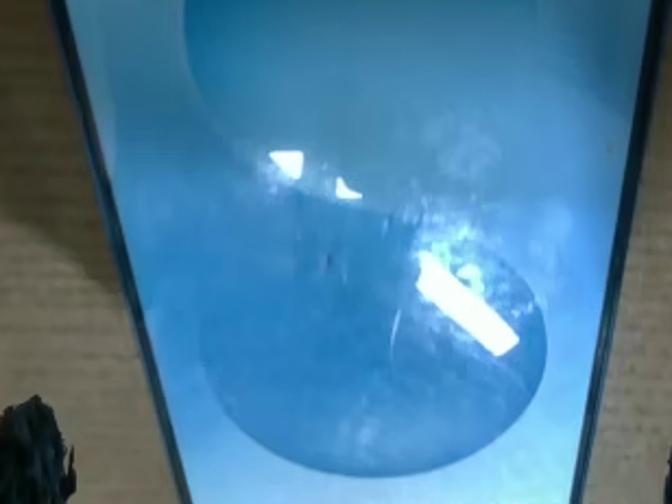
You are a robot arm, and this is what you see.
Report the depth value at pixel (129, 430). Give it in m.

0.138 m.

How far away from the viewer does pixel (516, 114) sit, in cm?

9.3 cm.

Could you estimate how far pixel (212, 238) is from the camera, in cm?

10.4 cm.

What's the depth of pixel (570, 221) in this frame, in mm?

102 mm.

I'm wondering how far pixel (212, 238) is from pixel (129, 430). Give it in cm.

5.3 cm.

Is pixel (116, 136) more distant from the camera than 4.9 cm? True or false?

True.

